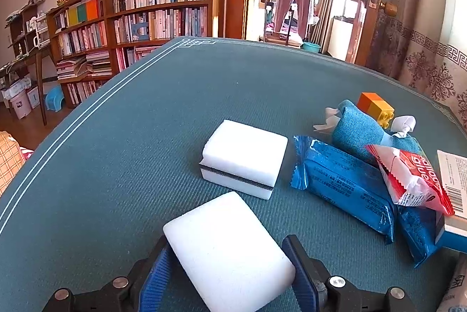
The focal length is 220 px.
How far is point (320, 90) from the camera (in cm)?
27.5
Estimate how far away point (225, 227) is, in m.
0.10
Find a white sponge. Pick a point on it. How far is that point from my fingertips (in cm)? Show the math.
Where the fingertips would meet: pixel (229, 239), depth ≈ 13.1 cm
White sponge: pixel (228, 260), depth ≈ 9.4 cm
Forward = object depth - fingertip depth = 9.4 - 13.1 = -3.7 cm
Right of the fingertips ≈ 0.0 cm
Down from the fingertips ≈ 0.0 cm
Straight-line distance = √(forward² + right² + down²) = √((-3.7)² + 0.0² + 0.0²) = 3.7 cm
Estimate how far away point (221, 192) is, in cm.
15.6
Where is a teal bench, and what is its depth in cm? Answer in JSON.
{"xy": [123, 153], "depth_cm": 18.0}
